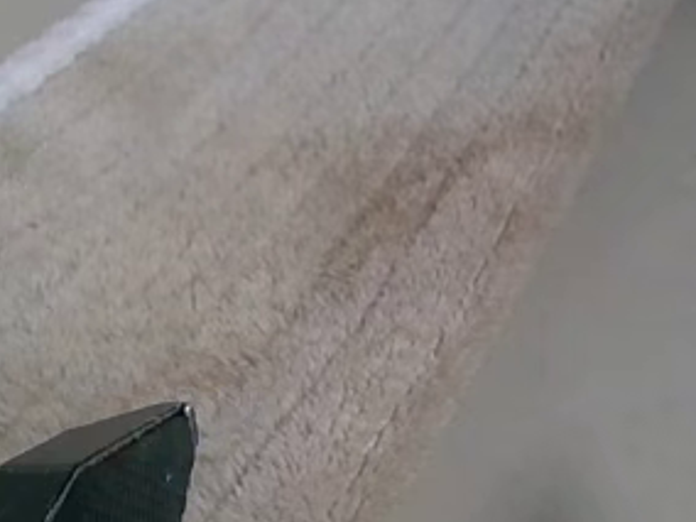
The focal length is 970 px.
How much distance separates the camera from the point at <18, 113>?
1) 32.2 cm 2) 19.5 cm
2
Give me the depth of the point at <160, 341>.
1) 25.1 cm 2) 14.9 cm
2
What is the depth value of the point at <207, 278>?
1) 7.9 cm 2) 32.2 cm 3) 16.0 cm 4) 64.8 cm
3
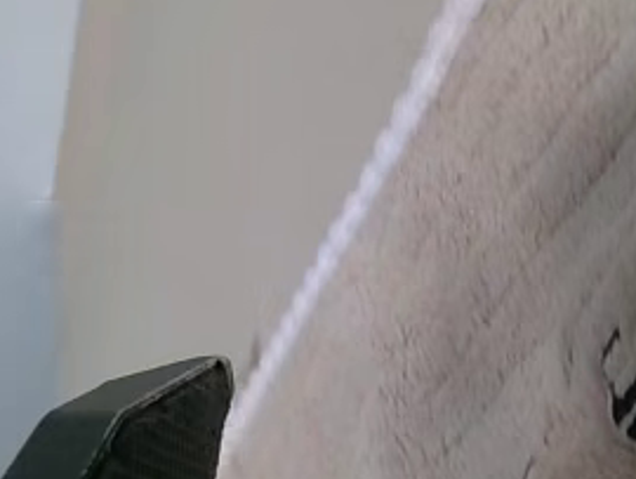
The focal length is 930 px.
How much distance separates the camera from the point at <399, 373>?
1) 7.7 cm 2) 14.8 cm
2
Give me the depth of the point at <597, 133>.
1) 10.3 cm 2) 5.8 cm
1
What is the depth value of the point at <554, 55>?
1) 19.3 cm 2) 6.7 cm 3) 11.4 cm
3
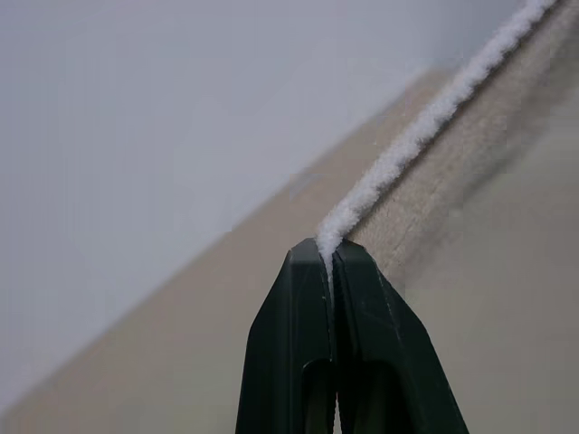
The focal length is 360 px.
How much distance separates the camera from the point at <429, 130>?
1) 10.6 cm 2) 6.3 cm
1
Give me the depth of the point at <424, 147>.
1) 17.4 cm 2) 10.5 cm
2
What is the depth value of the point at <359, 323>?
1) 6.3 cm 2) 3.8 cm 3) 2.3 cm 4) 10.4 cm
1
